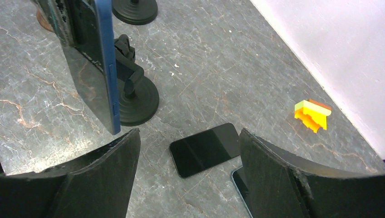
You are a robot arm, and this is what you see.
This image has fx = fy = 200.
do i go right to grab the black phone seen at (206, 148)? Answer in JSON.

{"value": true}

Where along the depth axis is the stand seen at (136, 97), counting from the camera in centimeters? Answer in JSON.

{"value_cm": 38.2}

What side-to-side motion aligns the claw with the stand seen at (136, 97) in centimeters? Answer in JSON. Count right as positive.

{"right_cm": -10.6}

